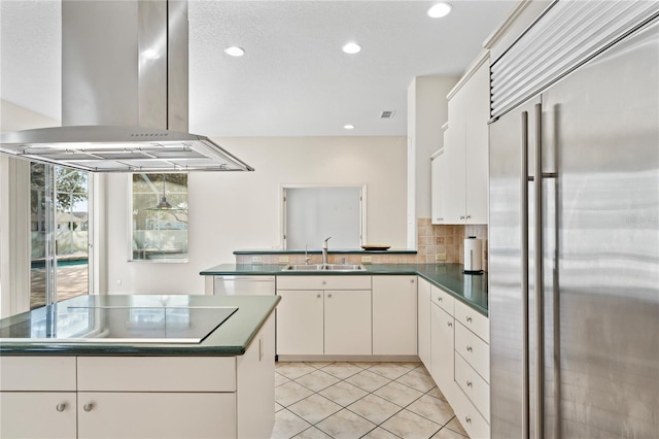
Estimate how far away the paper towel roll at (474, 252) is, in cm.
295.3
